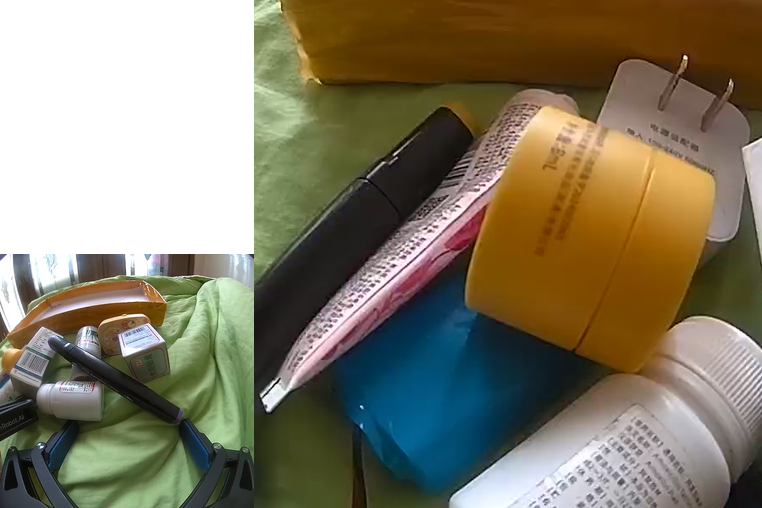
measured depth of the yellow-taped tray at [581, 17]: 12.7 centimeters
the spot at [405, 433] camera distance: 8.5 centimeters
nearer of the spot at [416, 89] and the spot at [335, 167]: the spot at [335, 167]
depth reading for the spot at [666, 45]: 12.9 centimeters
range to the spot at [732, 474]: 7.3 centimeters
